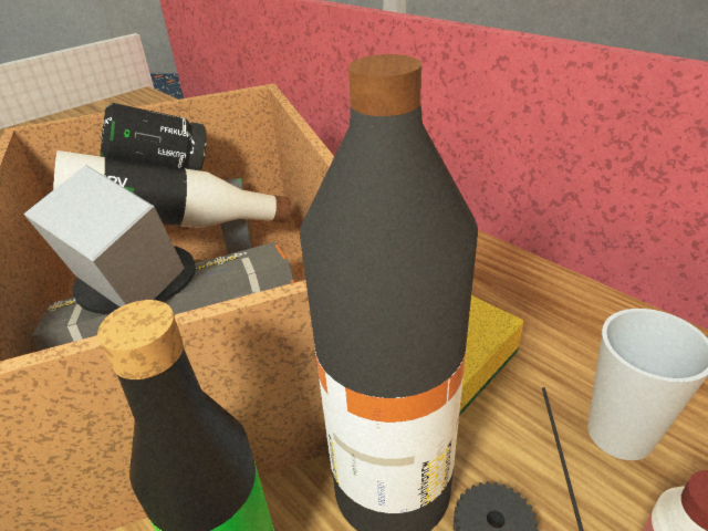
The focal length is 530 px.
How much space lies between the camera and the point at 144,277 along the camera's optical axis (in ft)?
1.319

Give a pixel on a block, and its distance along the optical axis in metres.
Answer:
(107,237), 0.356 metres

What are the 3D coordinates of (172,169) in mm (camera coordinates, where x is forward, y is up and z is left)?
(532, 96, 182)

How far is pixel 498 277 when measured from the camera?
1.955ft

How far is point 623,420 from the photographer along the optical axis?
38.2 centimetres

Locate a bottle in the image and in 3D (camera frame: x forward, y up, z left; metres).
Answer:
(179, 191), at (0.524, 0.073, 0.172)

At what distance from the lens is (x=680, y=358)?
0.388m

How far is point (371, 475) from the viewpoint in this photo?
322 millimetres

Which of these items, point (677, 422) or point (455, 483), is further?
point (677, 422)

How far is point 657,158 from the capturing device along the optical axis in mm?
561

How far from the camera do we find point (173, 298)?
44.3 cm

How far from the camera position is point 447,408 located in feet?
0.984

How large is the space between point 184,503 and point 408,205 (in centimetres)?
17.3

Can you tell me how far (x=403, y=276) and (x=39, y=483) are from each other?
0.280 metres

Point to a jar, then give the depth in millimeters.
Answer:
(152, 137), 531 millimeters

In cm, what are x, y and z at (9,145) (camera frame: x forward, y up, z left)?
(54.1, 12.2, 35.1)

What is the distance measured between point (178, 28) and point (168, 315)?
113.8 centimetres

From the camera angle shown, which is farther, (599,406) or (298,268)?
(298,268)

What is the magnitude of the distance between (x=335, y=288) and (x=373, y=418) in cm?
8.8

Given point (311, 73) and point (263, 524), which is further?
point (311, 73)
